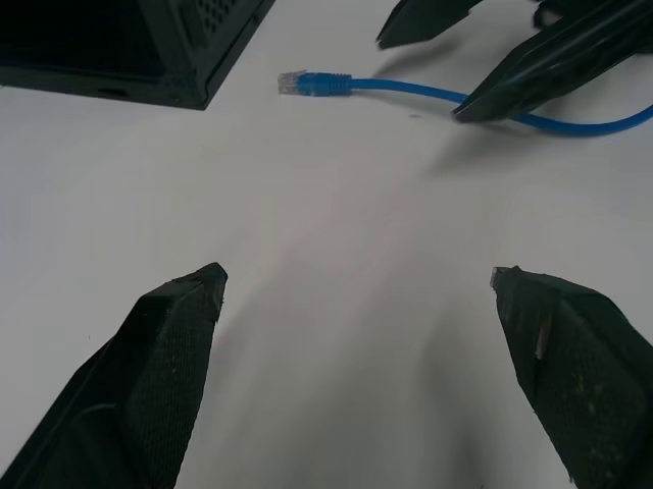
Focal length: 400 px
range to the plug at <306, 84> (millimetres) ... 226
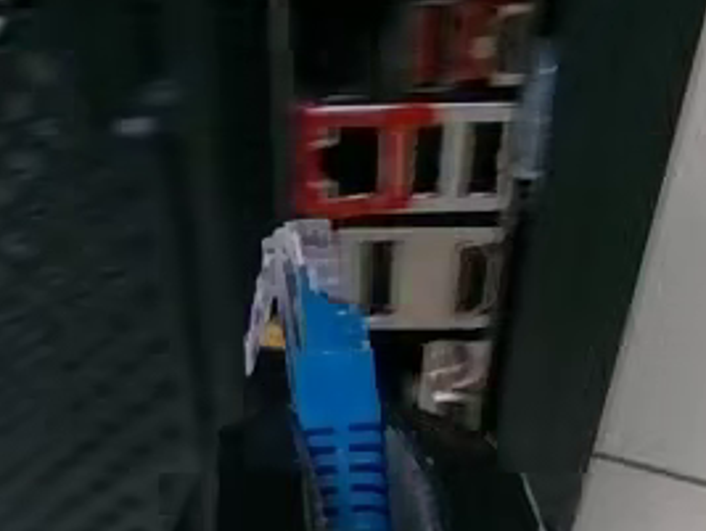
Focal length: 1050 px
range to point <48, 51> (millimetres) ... 142
